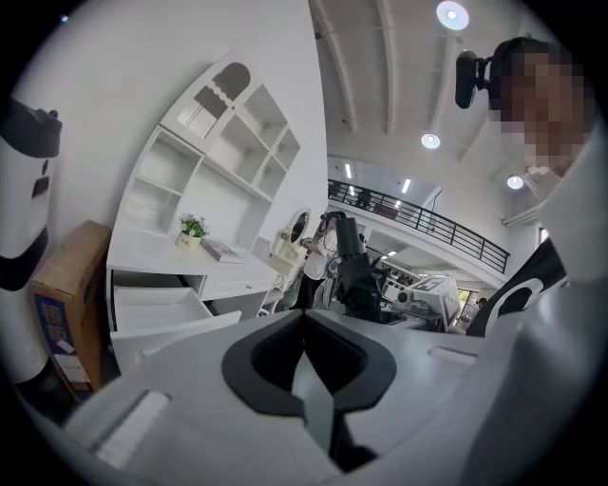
Quick check: how far is the spot at pixel (316, 188) from the spot at pixel (322, 202) (feet)? -> ~1.7 feet
How far from the camera would you say the spot at pixel (261, 119) is (feet)? -> ~3.4 feet
What is the depth value of the spot at pixel (322, 202) (feet)? -> ~9.6 feet
Give me the depth of the spot at pixel (238, 206). Measure in feet. -> ~4.2 feet
Tell me the distance from the camera to the spot at pixel (316, 188). Measure in feet. -> ~8.1 feet
What distance is the spot at pixel (389, 226) from the camera at (feet)? -> ~14.5 feet
